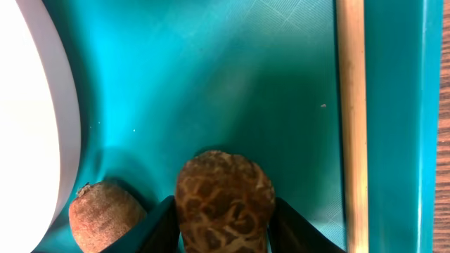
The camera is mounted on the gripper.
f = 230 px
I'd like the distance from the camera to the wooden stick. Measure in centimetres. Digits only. 7
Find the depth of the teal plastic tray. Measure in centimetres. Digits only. 9
